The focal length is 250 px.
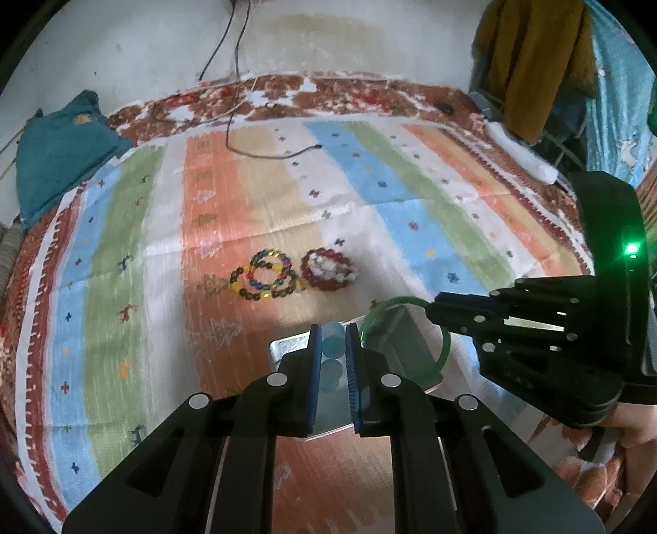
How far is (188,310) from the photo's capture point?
267mm

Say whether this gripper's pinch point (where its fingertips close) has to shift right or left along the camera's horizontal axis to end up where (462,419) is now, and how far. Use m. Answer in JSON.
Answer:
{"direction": "right", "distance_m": 0.037}

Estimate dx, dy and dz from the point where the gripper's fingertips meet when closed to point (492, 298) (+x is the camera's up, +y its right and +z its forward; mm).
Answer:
(16, 113, 21)

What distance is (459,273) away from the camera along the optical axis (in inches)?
14.51

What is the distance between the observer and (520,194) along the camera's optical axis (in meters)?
0.61

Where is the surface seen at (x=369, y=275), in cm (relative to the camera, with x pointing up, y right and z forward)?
(-0.5, 5.0, 34.4)

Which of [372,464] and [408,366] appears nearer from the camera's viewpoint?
[372,464]

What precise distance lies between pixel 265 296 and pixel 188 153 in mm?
423

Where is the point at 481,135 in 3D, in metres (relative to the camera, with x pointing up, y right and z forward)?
(0.598, 0.654, 0.855)

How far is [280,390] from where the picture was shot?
2.81 inches

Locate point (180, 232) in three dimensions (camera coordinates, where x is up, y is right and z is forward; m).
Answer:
(0.060, -0.234, 0.336)

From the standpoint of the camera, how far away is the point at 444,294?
0.17 metres

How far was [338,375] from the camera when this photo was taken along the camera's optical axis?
0.12 meters

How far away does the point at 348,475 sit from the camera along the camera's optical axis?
185mm

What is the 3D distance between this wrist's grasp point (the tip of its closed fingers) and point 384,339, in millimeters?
159

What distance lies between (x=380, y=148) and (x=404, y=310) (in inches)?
19.14

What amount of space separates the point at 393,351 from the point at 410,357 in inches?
1.08

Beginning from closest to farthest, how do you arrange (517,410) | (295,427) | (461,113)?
(295,427), (517,410), (461,113)

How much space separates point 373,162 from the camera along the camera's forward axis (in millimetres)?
527

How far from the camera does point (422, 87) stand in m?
0.91

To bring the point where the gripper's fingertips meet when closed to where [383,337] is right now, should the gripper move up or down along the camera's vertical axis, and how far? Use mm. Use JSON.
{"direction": "down", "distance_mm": 39}

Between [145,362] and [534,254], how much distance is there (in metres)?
0.72

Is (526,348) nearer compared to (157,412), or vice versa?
(526,348)

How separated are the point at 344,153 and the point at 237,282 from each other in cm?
39.2

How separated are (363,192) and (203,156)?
0.35m

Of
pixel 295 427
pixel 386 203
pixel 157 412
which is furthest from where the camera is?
pixel 386 203

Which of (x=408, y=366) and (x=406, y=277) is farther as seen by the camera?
(x=406, y=277)
